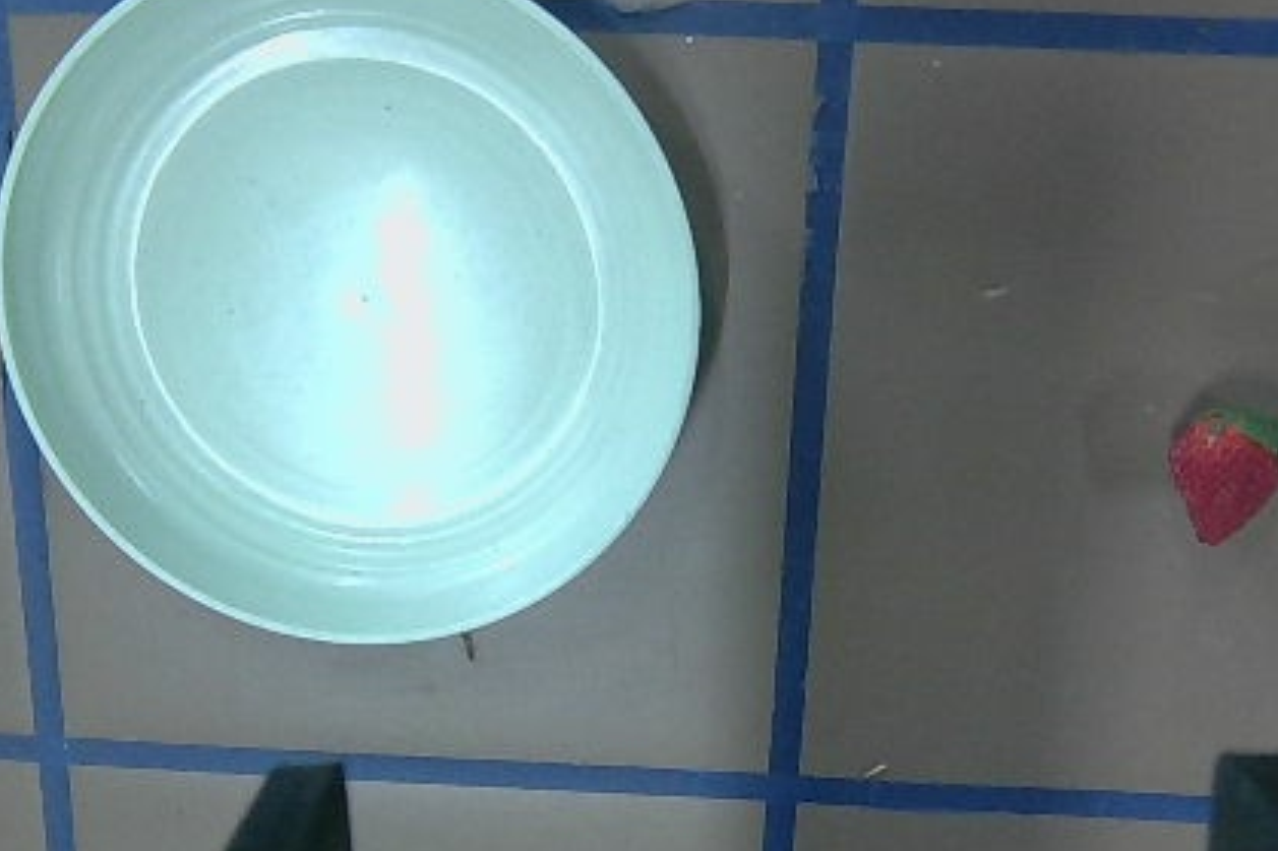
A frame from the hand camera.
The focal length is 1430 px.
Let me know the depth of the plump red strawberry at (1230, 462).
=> It's 396 mm away.
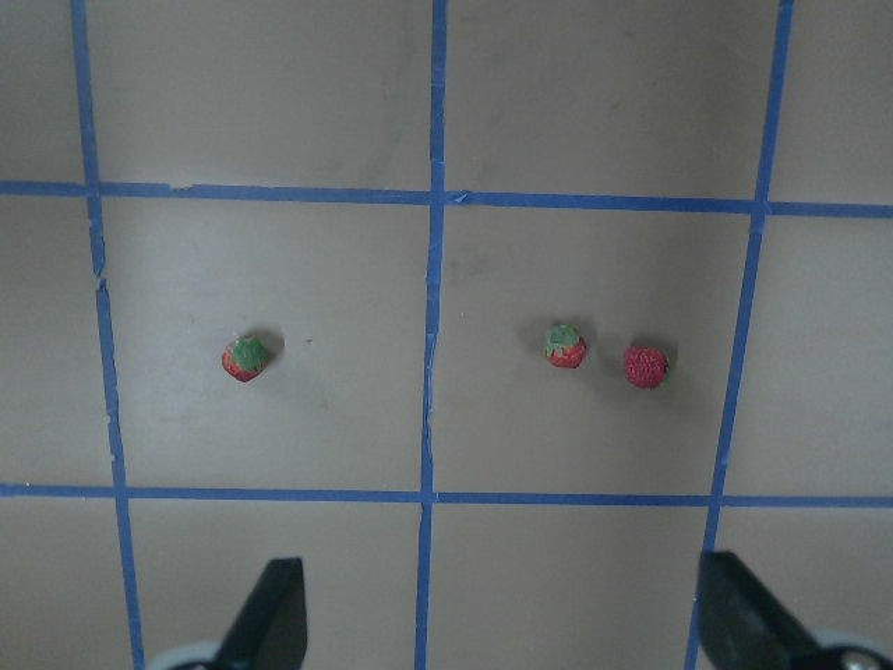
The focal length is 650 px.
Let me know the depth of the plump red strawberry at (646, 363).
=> It's 476 mm away.
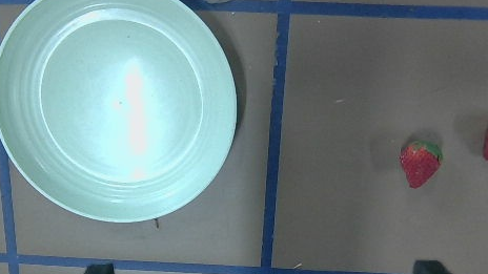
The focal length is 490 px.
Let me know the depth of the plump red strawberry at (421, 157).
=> It's 394 mm away.
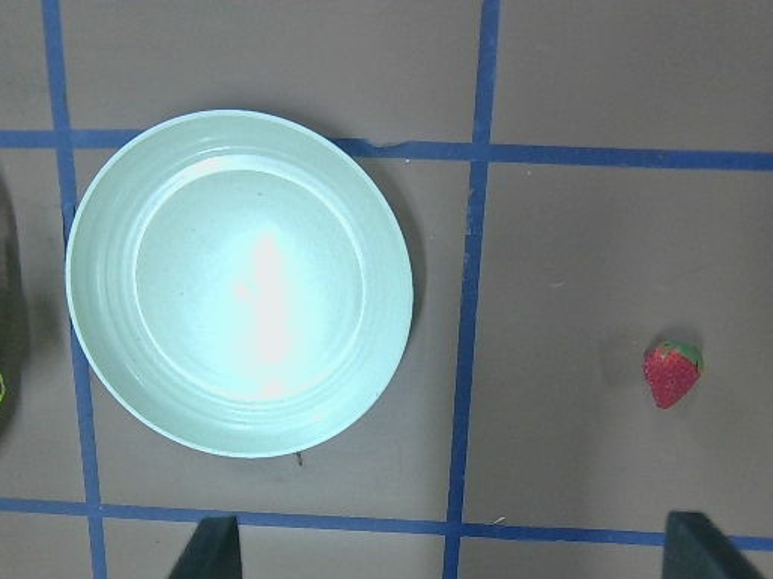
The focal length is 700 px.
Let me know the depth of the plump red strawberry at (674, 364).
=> It's 397 mm away.
